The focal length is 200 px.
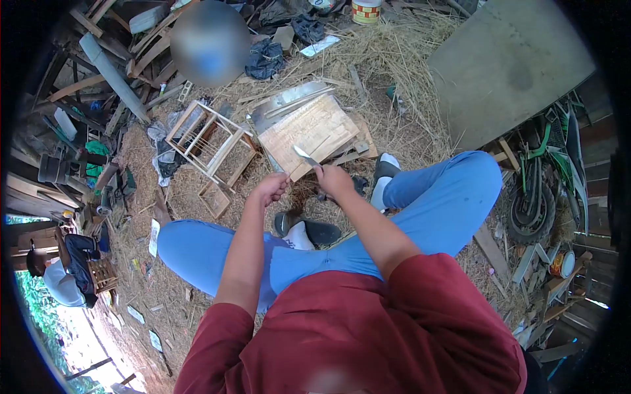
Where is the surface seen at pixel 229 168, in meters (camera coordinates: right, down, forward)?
(-0.413, -0.150, 0.893)

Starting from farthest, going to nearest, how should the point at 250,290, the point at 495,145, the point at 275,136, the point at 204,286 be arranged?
the point at 495,145 > the point at 275,136 > the point at 204,286 > the point at 250,290

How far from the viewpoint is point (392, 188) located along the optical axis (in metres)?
0.671

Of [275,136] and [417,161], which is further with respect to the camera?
[417,161]

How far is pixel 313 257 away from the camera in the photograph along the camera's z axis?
466 millimetres

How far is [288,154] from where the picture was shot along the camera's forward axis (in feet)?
2.017

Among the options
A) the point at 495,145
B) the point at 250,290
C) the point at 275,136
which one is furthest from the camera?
the point at 495,145

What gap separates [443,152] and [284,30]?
107.9cm

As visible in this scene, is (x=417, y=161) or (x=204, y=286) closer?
(x=204, y=286)

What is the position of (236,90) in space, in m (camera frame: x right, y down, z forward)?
(-0.438, -0.596, 0.920)

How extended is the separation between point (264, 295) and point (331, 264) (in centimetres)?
16.9

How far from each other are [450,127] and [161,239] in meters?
1.162

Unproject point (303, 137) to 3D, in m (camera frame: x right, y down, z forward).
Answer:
(-0.040, -0.200, 0.625)

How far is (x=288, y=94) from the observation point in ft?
2.208

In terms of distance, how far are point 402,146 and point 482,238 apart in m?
0.637

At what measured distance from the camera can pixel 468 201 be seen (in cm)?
32.5

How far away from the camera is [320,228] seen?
82.8cm

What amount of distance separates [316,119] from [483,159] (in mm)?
512

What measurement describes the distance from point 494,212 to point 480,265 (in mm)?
292

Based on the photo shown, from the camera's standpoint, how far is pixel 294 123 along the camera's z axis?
0.624 metres

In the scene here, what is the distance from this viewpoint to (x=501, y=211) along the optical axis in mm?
760

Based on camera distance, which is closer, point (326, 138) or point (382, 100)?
point (326, 138)

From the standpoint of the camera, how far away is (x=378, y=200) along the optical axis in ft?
2.409
